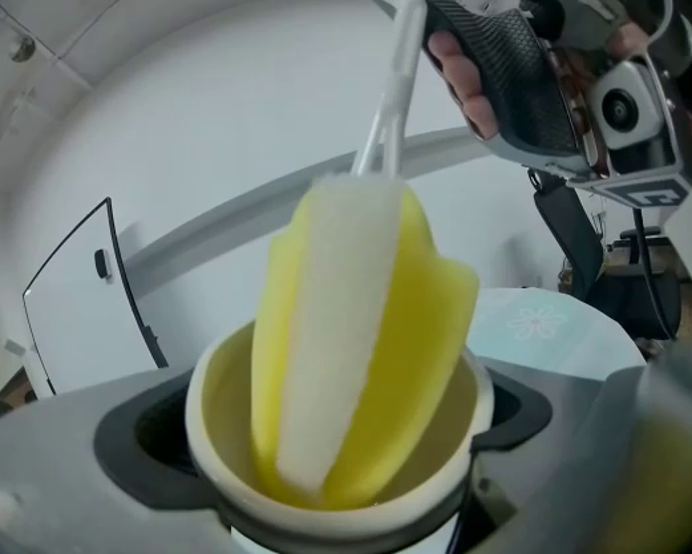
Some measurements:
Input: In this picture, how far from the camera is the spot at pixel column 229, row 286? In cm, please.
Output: 95
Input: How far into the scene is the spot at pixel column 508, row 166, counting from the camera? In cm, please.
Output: 118
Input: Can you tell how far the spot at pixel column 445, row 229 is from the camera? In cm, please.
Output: 110
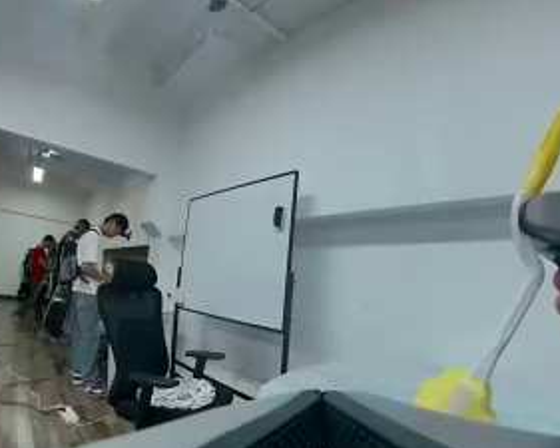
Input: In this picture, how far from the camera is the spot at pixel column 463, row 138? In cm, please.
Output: 128
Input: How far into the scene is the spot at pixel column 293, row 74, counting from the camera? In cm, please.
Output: 233
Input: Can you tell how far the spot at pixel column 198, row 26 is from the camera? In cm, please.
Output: 265
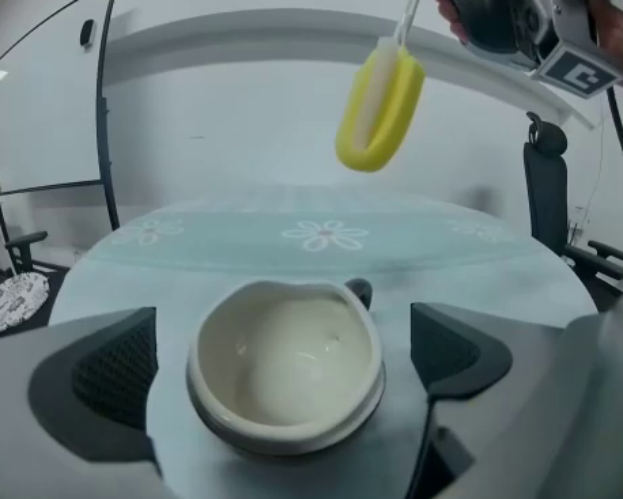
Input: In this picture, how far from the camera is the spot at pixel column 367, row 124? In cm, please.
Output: 11
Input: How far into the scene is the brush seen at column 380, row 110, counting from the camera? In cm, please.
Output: 11
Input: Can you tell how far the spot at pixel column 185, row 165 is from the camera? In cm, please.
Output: 86
